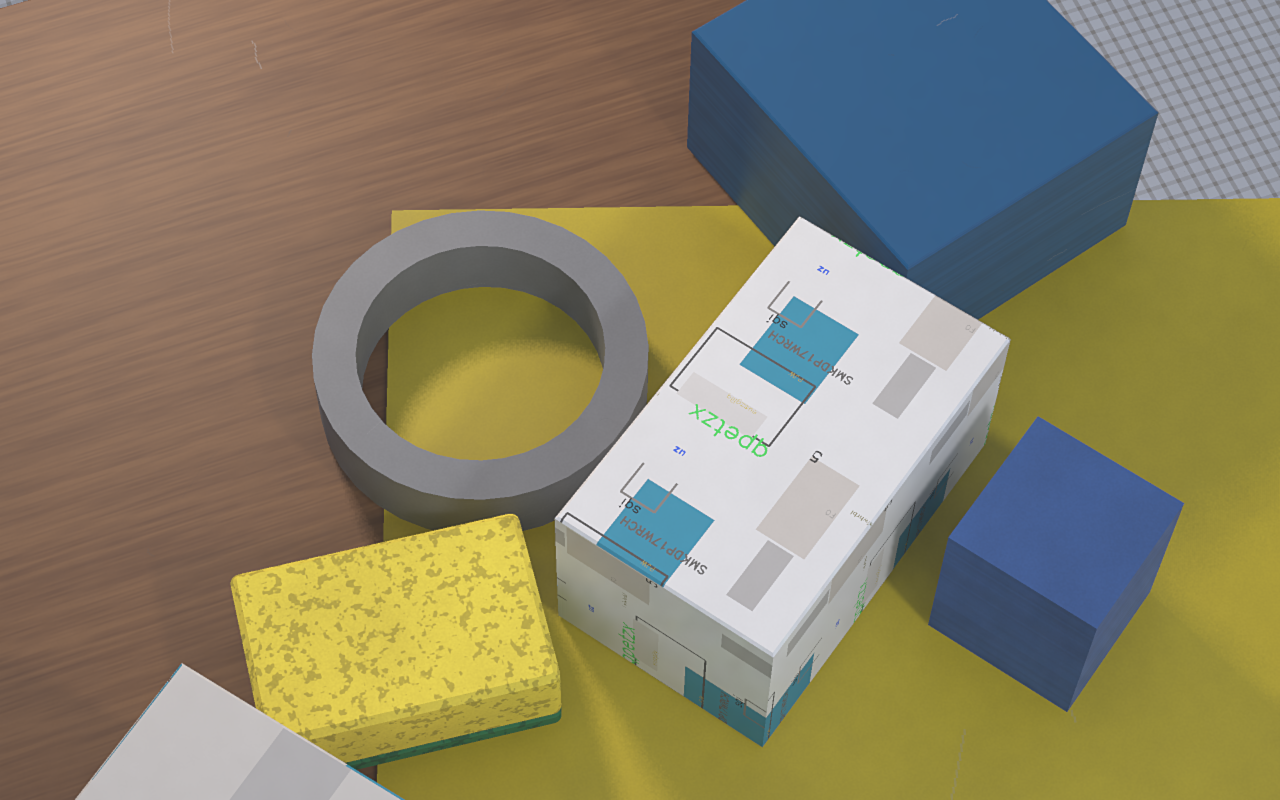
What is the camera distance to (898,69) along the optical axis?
851 mm

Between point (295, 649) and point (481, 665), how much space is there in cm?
5.3

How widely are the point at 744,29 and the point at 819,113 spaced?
0.039 meters

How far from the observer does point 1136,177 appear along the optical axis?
0.873m

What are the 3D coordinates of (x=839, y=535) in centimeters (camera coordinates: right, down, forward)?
(5.5, 3.8, 77.0)

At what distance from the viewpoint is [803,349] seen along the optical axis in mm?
800

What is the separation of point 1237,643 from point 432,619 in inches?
9.42

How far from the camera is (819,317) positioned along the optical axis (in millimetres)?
805

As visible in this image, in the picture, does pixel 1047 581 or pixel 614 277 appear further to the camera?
pixel 614 277

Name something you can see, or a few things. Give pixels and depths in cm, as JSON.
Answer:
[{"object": "box", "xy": [921, 134], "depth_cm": 83.9}, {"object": "sponge", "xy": [402, 643], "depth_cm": 78.8}]

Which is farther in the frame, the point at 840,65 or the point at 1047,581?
the point at 840,65

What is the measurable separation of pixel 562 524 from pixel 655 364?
0.112m

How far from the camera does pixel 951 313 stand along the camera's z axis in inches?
31.75

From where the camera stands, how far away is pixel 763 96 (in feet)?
2.773

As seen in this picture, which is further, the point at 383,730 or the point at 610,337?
the point at 610,337

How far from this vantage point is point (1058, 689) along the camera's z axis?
806 millimetres

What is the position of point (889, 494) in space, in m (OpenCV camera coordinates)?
(0.070, 0.026, 0.777)

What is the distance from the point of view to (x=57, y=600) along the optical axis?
0.831 metres
